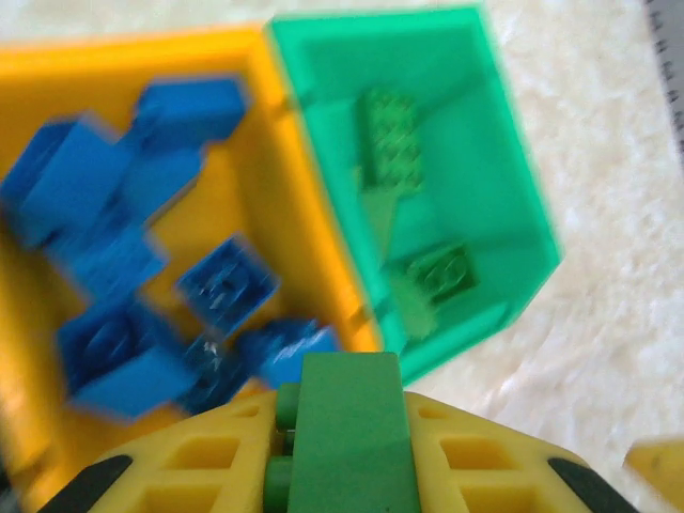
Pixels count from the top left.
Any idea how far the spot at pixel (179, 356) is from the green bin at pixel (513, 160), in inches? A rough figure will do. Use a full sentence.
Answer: Measured in 3D, the distance from the spot at pixel (179, 356) to the green bin at pixel (513, 160) is 7 in.
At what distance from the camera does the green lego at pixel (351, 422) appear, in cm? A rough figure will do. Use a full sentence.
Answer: From the lens, the green lego at pixel (351, 422) is about 7 cm away.
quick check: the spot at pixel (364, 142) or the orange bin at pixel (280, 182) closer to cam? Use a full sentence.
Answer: For the spot at pixel (364, 142) versus the orange bin at pixel (280, 182), closer to the camera is the orange bin at pixel (280, 182).
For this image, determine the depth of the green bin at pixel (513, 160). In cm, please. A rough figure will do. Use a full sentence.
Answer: The camera is separated from the green bin at pixel (513, 160) by 22 cm.
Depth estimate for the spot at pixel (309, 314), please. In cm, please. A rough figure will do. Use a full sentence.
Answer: Seen from the camera, the spot at pixel (309, 314) lies at a depth of 20 cm.
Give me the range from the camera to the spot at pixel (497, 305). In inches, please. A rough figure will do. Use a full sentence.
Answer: The estimated depth of the spot at pixel (497, 305) from the camera is 10 in.
